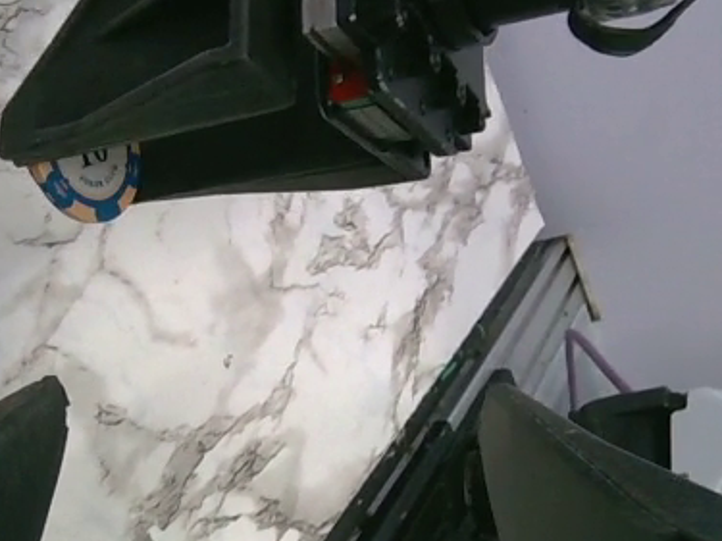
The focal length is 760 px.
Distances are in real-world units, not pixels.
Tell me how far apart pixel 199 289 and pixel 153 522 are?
10.1 centimetres

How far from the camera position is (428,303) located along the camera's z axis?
1.628 ft

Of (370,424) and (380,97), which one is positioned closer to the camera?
(380,97)

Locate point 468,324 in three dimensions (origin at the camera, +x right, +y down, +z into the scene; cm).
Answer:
(7.5, 3.8, 53.8)

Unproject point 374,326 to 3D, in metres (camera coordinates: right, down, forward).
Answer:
(0.007, 0.033, 0.440)

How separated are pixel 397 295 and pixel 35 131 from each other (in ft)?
1.035

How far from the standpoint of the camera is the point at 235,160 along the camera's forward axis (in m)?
0.202

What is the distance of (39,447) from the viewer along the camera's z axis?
12.9 cm

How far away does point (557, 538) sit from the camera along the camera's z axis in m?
0.105

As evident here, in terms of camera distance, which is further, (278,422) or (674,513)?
(278,422)

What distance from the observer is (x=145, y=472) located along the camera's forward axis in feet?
0.948

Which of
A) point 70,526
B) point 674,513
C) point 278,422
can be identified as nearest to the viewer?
point 674,513

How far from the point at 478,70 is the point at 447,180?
1.185 feet

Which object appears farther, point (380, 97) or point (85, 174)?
point (85, 174)

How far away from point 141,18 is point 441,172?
1.308 feet

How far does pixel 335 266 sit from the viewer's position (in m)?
0.420

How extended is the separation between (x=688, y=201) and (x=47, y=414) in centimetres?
63.0

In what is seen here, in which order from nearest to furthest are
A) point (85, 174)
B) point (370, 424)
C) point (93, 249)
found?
point (85, 174), point (93, 249), point (370, 424)

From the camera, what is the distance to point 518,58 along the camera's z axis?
26.14 inches

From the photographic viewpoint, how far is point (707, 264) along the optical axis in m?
0.678

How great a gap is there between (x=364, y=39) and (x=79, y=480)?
0.201 metres

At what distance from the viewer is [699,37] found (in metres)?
0.603

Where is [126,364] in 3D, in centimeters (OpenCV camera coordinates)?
(-9.3, 3.7, 29.1)
